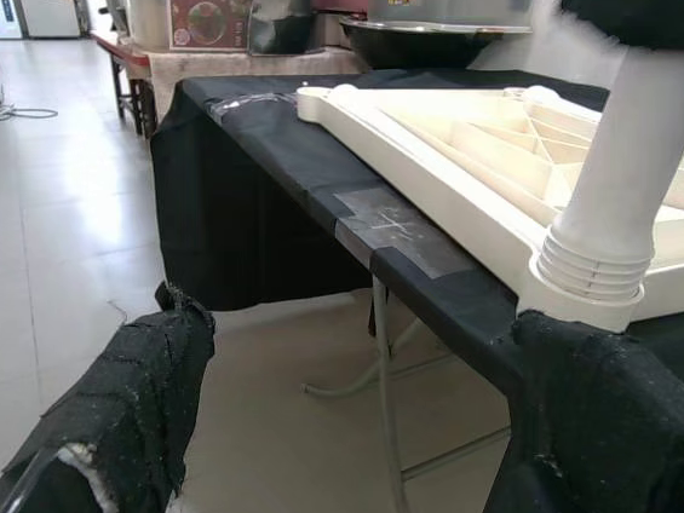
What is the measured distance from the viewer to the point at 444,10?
3.492 ft

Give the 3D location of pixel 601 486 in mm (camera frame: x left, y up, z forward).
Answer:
(-39, -35, 73)

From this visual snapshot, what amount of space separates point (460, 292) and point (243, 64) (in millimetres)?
1094

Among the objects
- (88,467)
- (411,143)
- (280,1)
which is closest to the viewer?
(88,467)

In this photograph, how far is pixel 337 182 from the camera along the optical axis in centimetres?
49.3

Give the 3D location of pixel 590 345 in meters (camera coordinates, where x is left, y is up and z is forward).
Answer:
(-0.041, -0.015, 0.080)

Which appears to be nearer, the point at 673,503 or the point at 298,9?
the point at 673,503

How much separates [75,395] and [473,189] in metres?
0.356

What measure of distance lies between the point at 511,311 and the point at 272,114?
50.0 cm

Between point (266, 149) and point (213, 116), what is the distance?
0.217m

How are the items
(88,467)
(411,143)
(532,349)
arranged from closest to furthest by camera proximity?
(88,467) → (532,349) → (411,143)

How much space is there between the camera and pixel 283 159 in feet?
1.783

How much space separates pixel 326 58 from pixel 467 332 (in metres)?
1.199

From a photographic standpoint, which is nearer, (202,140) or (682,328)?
(682,328)

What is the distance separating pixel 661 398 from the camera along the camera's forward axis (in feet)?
0.216

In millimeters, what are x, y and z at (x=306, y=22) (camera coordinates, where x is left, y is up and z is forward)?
(94, 629, 1329)

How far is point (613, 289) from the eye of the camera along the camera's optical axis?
25.0 cm

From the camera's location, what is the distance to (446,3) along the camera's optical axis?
1.057 metres

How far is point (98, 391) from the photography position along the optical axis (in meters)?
0.066

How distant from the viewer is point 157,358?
0.246 feet

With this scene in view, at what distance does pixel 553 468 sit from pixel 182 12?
131.3 centimetres

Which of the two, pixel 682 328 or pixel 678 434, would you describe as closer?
pixel 678 434

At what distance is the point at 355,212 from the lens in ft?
1.416
